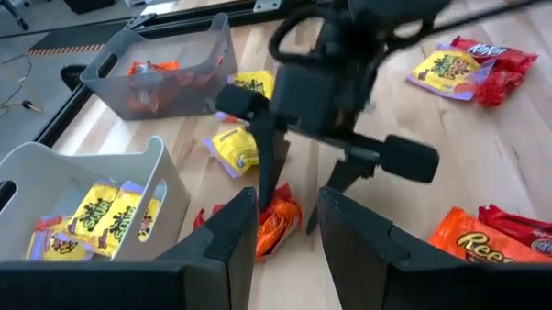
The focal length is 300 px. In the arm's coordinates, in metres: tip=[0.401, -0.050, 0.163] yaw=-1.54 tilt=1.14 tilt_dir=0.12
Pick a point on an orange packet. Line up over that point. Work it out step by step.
Orange packet: at (481, 241)
Going straight down, the gripper lands: below the picture
Error right in the picture ≈ 0.125 m
Error up in the picture ≈ 0.039 m
Picture right, in the arm's axes = (cos(yaw), sin(yaw)) = (cos(-1.54), sin(-1.54)) = (0.031, -1.000)
Picture up, in the arm's axes = (-sin(yaw), cos(yaw)) = (1.000, 0.031)
Move = error right * picture right + error up * picture up = 0.125 * (0.031, -1.000) + 0.039 * (1.000, 0.031) = (0.043, -0.124) m
Goal = tip + move = (0.401, -0.050) + (0.043, -0.124) = (0.444, -0.174) m
Distance to move = sqrt(0.043^2 + (-0.124)^2) = 0.131 m
Already lined up (within 0.02 m)? 0.131 >= 0.02, so no
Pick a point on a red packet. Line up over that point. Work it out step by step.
Red packet: at (481, 50)
Going straight down, the gripper lands: below the picture
Error right in the picture ≈ 0.230 m
Error up in the picture ≈ 0.266 m
Picture right, in the arm's axes = (cos(yaw), sin(yaw)) = (cos(-1.54), sin(-1.54)) = (0.031, -1.000)
Picture up, in the arm's axes = (-sin(yaw), cos(yaw)) = (1.000, 0.031)
Move = error right * picture right + error up * picture up = 0.230 * (0.031, -1.000) + 0.266 * (1.000, 0.031) = (0.273, -0.222) m
Goal = tip + move = (0.401, -0.050) + (0.273, -0.222) = (0.674, -0.272) m
Distance to move = sqrt(0.273^2 + (-0.222)^2) = 0.352 m
Already lined up (within 0.02 m)? 0.352 >= 0.02, so no
